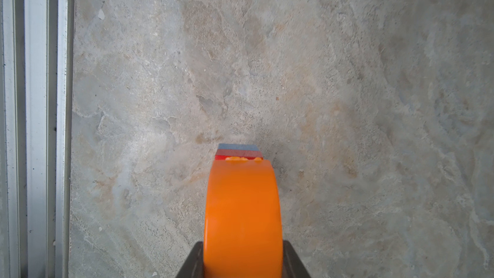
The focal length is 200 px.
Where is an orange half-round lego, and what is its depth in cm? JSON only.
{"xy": [242, 251], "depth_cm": 7.6}
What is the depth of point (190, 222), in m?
0.238
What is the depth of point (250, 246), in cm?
7.7
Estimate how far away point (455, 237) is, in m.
0.265
